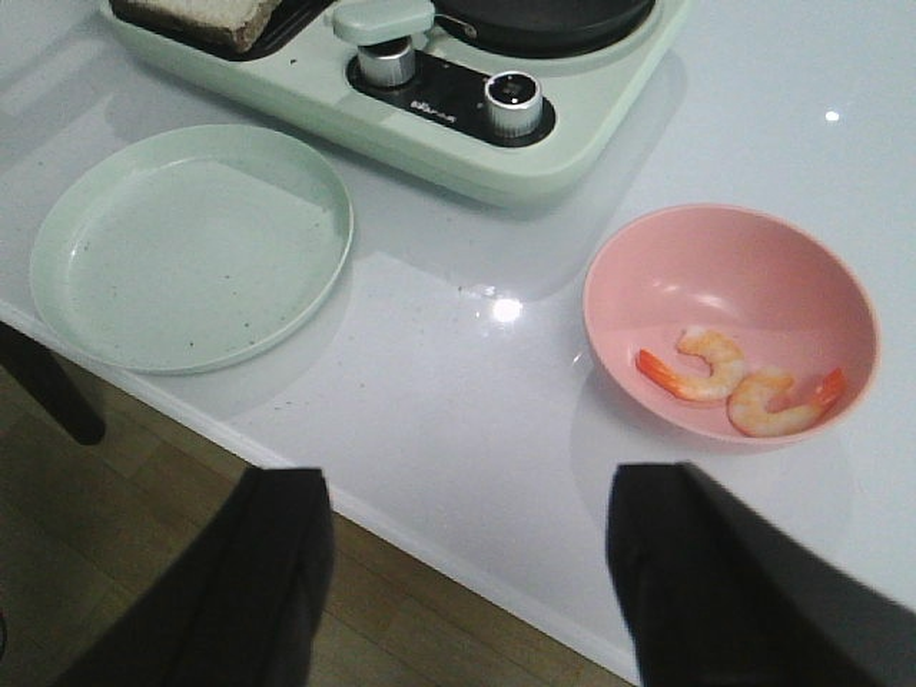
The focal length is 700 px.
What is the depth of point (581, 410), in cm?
37.3
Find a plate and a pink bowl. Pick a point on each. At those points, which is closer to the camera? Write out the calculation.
Plate: at (202, 242), depth ~ 43.3 cm
Pink bowl: at (736, 271), depth ~ 37.9 cm
Depths: 37.9 < 43.3
Closer to the camera: pink bowl
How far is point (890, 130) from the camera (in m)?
0.478
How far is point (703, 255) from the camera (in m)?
0.378
